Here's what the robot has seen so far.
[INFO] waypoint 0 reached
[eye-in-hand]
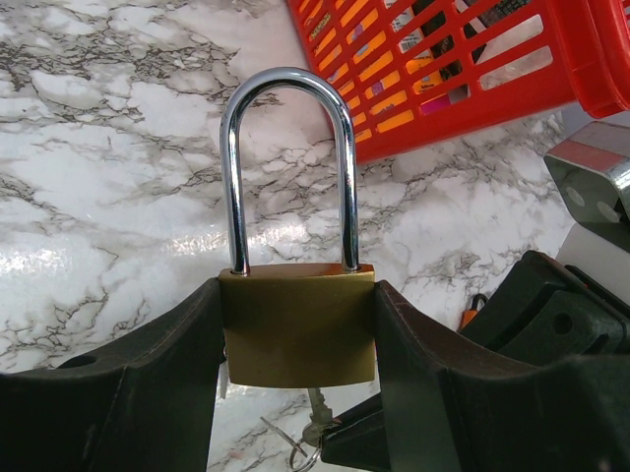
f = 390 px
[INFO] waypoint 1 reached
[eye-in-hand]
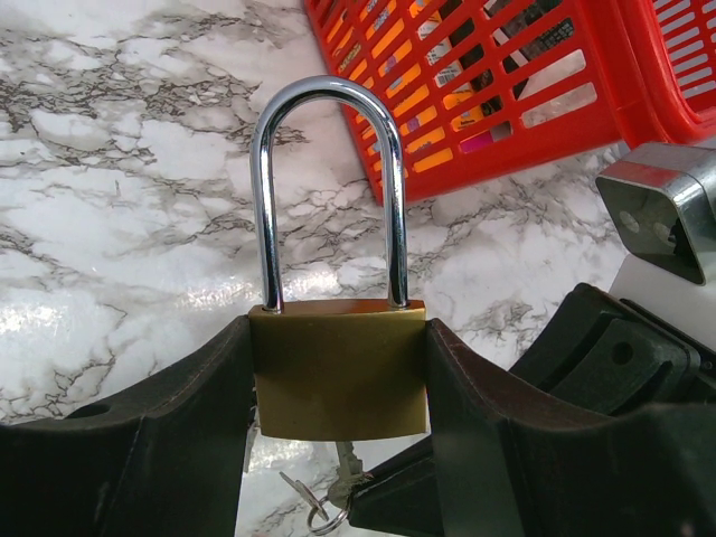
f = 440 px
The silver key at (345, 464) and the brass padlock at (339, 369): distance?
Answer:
0.046 m
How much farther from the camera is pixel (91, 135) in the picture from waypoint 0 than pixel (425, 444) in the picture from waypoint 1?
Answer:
0.097 m
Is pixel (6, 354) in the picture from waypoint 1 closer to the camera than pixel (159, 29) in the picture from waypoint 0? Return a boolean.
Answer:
true
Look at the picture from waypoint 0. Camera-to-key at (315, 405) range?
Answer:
0.166 m
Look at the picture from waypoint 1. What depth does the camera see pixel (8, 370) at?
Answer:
0.232 m
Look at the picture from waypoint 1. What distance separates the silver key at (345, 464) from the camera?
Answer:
0.162 m
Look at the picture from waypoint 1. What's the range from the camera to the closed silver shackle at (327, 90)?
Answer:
0.125 m
